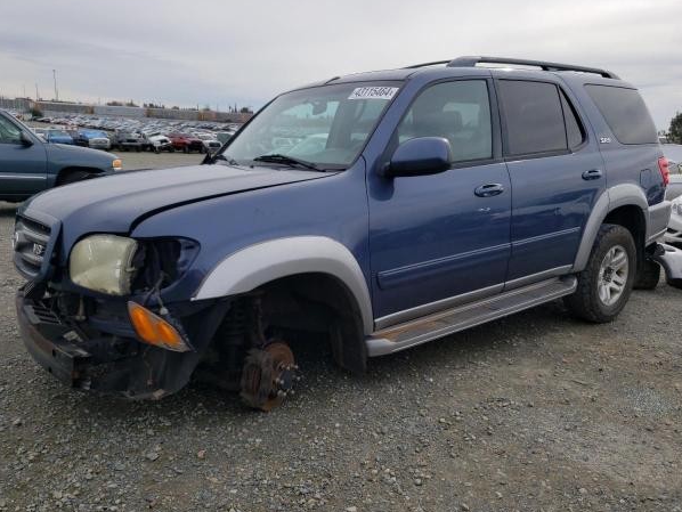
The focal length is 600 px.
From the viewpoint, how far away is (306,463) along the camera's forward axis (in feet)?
8.86

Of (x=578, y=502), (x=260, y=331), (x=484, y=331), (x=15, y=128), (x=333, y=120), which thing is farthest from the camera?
(x=15, y=128)

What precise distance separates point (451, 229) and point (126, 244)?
1784 millimetres

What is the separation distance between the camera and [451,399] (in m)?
3.35

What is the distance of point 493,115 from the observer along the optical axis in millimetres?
3862

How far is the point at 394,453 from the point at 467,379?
101 centimetres

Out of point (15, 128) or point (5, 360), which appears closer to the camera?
point (5, 360)

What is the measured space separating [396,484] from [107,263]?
1.56 metres

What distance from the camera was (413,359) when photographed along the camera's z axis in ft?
12.8

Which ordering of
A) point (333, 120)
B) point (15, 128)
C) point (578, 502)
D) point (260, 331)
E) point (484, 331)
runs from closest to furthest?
point (578, 502)
point (260, 331)
point (333, 120)
point (484, 331)
point (15, 128)

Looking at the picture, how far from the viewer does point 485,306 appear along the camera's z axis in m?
3.82

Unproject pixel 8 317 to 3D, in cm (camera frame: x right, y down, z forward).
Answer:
(-250, 46, 452)

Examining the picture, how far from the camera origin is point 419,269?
3.34m

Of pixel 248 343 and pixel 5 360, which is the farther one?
pixel 5 360

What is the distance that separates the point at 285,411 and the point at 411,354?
115 centimetres

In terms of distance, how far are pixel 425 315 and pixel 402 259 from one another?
0.48 meters

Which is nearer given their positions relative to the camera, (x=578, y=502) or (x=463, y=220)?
(x=578, y=502)

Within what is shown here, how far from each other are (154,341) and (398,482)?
3.96 feet

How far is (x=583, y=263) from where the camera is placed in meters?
4.47

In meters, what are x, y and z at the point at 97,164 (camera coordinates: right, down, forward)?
(-3.82, -1.43, 9.43)

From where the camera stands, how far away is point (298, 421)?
3.06 metres

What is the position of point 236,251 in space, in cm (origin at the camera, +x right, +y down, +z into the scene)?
(-46, -2, 264)

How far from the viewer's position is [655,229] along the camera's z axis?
512 centimetres
